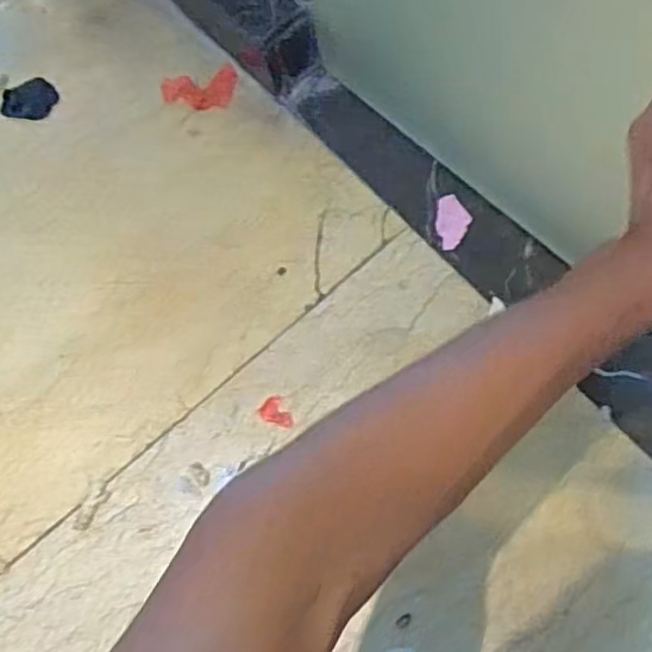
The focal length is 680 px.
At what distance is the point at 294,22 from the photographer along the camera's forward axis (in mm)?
685

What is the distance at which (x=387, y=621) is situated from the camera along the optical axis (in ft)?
1.841

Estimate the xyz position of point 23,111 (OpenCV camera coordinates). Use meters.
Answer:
(-0.325, -0.232, 0.753)

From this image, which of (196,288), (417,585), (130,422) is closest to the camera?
(417,585)

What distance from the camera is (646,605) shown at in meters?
0.558

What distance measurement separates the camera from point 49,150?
2.423 ft

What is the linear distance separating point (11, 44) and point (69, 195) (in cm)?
19.8

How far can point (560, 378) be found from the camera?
291mm

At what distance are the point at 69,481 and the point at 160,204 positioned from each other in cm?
30.1

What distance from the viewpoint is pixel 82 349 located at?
661mm

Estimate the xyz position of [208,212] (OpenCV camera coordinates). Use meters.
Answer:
(-0.125, -0.122, 0.738)

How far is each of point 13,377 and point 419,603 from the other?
1.378 feet

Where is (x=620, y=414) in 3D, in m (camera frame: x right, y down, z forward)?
(0.266, 0.080, 0.603)

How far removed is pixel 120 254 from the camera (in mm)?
723

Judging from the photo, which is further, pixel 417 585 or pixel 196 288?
pixel 196 288

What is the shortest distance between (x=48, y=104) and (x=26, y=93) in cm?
2.4

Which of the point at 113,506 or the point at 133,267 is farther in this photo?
the point at 133,267

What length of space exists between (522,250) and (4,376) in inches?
19.97

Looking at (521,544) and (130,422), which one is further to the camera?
(130,422)

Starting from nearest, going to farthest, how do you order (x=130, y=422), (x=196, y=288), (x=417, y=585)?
1. (x=417, y=585)
2. (x=130, y=422)
3. (x=196, y=288)

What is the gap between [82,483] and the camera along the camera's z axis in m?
0.619

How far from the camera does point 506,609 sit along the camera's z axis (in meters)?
0.561

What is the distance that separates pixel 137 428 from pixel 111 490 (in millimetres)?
58
